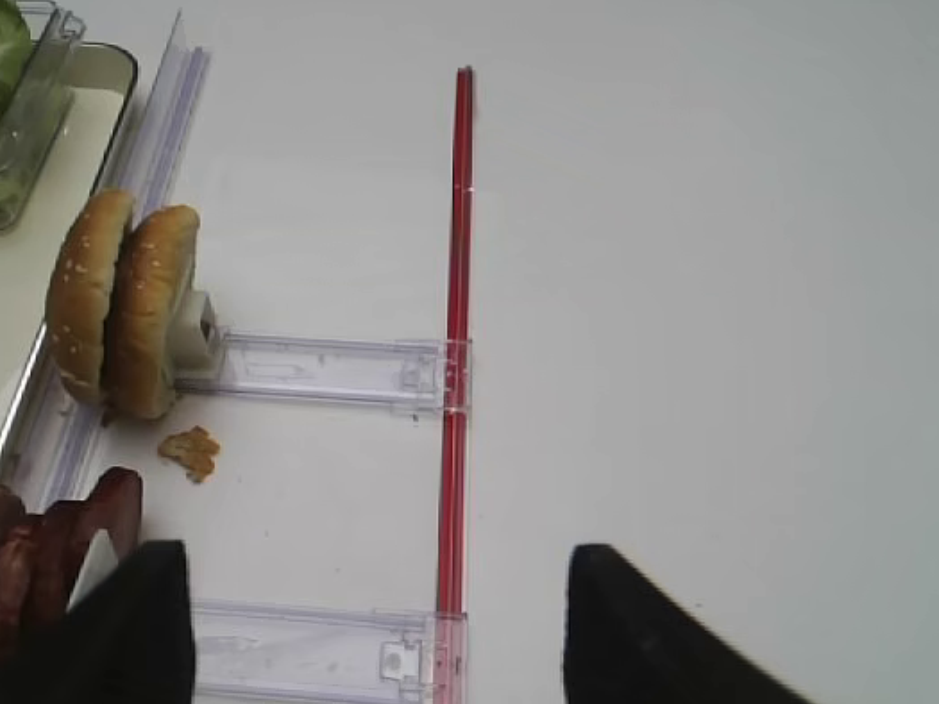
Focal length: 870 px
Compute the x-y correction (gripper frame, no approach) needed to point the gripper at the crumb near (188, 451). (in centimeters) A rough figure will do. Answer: left by 7 centimeters, down by 7 centimeters
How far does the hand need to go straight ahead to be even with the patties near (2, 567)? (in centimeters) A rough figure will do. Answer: approximately 11 centimeters
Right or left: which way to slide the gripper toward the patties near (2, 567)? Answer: left
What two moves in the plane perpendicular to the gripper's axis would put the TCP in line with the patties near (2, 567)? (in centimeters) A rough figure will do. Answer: left by 11 centimeters, down by 7 centimeters
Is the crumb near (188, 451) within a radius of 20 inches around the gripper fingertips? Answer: yes
